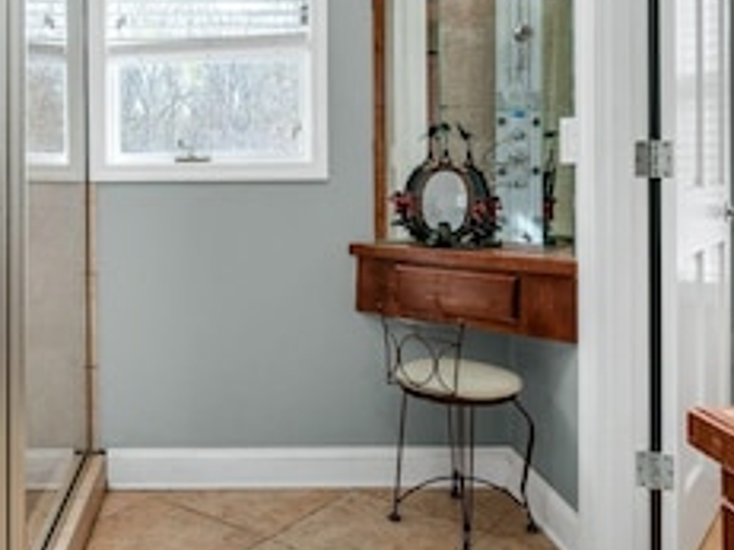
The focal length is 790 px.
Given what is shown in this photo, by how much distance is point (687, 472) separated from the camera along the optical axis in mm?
2337

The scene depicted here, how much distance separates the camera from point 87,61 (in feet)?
8.06

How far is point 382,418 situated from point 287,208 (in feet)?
2.59

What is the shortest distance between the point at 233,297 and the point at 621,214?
126 centimetres

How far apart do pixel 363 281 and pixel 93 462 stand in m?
1.09

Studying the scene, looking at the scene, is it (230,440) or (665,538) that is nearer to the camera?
(665,538)

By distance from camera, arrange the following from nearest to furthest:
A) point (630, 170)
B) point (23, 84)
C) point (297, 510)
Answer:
point (23, 84), point (630, 170), point (297, 510)

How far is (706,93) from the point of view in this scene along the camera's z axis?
91.0 inches

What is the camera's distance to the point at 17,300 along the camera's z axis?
70.7 inches

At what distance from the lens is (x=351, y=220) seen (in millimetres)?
2705

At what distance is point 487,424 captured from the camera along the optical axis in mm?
2854

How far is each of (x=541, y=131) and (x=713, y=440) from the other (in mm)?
1634

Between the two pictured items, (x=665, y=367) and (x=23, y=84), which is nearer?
(x=23, y=84)

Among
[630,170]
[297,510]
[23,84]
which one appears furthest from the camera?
[297,510]

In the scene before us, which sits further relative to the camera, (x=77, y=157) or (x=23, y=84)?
(x=77, y=157)

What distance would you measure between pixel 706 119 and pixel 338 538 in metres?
1.60

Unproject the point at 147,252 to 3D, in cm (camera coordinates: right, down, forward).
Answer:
(-77, -9, 262)

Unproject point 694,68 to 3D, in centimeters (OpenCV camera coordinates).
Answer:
(85, -57, 221)

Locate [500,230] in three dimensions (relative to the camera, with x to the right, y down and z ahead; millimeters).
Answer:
(374, -152, 2445)

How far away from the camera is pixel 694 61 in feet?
7.25

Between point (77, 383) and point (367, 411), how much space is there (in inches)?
38.7

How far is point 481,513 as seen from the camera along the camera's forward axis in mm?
2691

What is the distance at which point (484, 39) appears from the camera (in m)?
2.39
